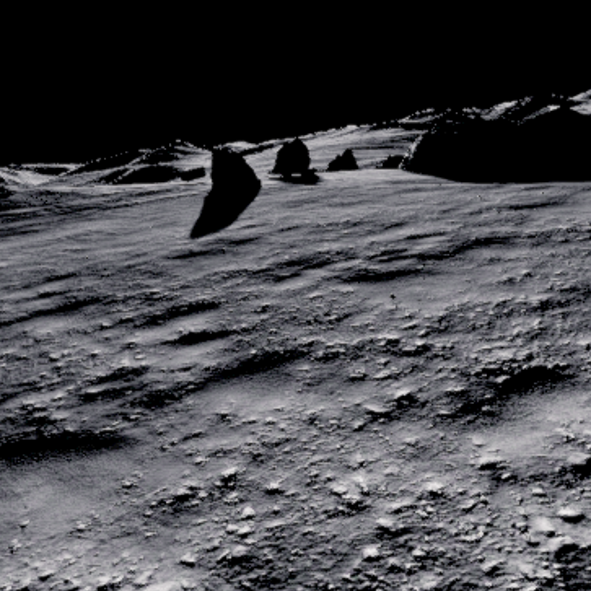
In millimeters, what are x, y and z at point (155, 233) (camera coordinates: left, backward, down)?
(3020, -12060, -1277)

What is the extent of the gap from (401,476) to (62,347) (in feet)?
14.7

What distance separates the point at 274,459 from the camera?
3.12m

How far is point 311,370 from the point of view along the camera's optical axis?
424cm

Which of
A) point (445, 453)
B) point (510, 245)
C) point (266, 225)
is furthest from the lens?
point (266, 225)

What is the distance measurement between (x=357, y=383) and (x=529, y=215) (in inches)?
228

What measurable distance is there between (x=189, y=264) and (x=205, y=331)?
3388 mm

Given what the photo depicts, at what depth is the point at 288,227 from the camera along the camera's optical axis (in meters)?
10.3

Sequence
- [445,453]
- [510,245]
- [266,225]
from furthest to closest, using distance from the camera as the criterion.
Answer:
[266,225] > [510,245] > [445,453]

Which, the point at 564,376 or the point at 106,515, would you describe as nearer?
the point at 106,515

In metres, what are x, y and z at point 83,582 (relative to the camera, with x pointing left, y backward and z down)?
(1.02, -2.45, 1.39)

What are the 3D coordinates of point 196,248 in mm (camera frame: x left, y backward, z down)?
(1767, -9903, -799)

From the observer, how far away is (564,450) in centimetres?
267

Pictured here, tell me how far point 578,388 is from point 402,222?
6.24m

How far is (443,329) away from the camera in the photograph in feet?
14.9

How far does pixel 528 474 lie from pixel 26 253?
12.3 metres

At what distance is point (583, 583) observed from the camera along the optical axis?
1867mm

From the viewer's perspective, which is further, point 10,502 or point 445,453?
point 10,502

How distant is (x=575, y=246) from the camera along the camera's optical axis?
20.4ft

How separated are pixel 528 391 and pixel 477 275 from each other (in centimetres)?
268

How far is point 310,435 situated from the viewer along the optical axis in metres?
3.31

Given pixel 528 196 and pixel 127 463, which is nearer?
pixel 127 463

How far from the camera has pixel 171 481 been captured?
3115 millimetres
